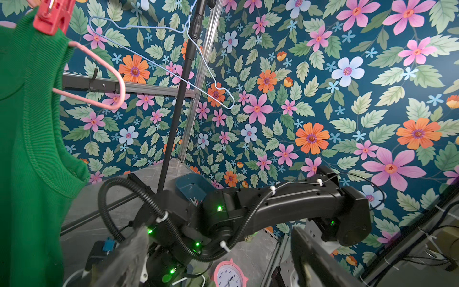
Operator: would 21 cm of forward travel leave the gripper short of the red clothespin at 52,17
Robot: No
Operator: What's the left-right and up-down distance between where the gripper is pointing and the red clothespin at 52,17? [cm] Roughly is fine.
Robot: Left: 15 cm; up: 12 cm
